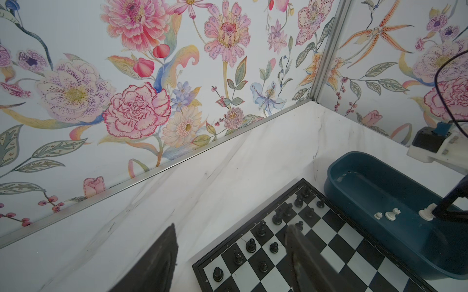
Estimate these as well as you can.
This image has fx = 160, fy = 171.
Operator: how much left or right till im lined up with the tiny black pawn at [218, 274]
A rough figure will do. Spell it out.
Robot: twenty millimetres to the left
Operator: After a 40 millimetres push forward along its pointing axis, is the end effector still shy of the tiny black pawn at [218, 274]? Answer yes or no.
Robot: yes
